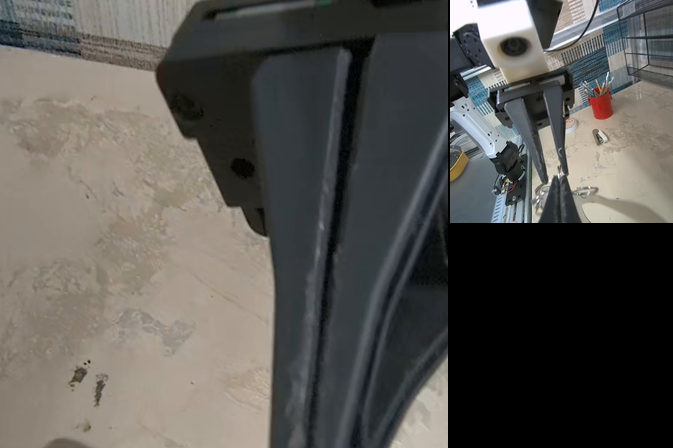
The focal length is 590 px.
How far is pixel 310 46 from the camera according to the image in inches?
4.74

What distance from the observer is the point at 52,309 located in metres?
0.463

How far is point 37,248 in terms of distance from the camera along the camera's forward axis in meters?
0.503

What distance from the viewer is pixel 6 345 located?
0.443 meters

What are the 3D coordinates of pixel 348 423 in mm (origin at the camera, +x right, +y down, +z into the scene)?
(21, 31, 93)

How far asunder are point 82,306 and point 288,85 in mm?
374

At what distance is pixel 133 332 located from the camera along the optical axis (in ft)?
1.476

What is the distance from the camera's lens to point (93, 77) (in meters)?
0.652

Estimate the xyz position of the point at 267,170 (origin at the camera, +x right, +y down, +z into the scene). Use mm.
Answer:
(9, -9, 116)

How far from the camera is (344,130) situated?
11.1cm

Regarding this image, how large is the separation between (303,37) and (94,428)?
0.336 metres

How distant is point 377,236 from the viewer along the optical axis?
0.098 metres

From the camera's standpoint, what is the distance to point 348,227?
0.331 ft

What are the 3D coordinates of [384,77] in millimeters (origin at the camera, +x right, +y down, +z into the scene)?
(30, -25, 108)
